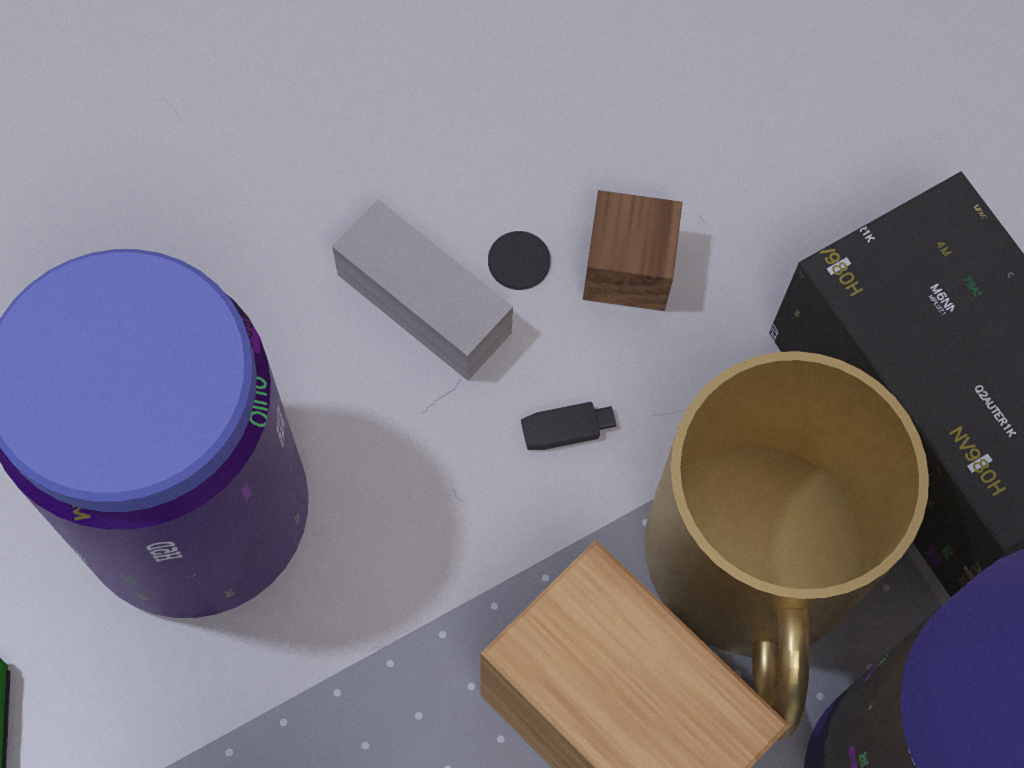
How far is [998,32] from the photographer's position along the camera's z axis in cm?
71.6

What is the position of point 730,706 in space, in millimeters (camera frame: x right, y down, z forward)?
(68, 100, 538)

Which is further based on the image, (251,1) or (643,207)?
(251,1)

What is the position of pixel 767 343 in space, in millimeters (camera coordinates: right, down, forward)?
(98, -16, 668)

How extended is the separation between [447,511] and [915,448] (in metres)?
0.178

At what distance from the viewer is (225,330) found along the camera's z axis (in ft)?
1.664

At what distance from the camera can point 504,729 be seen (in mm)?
616

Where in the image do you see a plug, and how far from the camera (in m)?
(566, 426), 0.648 m

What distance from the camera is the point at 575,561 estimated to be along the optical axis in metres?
0.553

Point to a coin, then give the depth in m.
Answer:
(519, 260), 0.675 m

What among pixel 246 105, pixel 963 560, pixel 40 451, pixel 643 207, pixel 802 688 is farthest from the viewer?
pixel 246 105

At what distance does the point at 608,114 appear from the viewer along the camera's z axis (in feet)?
2.296

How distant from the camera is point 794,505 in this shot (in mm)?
641

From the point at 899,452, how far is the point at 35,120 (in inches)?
14.34

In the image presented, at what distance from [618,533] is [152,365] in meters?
0.207

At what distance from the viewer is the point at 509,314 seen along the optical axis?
64.5 centimetres

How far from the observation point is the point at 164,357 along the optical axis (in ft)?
1.653

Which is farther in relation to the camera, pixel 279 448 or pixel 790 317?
pixel 790 317

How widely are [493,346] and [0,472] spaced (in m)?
0.189
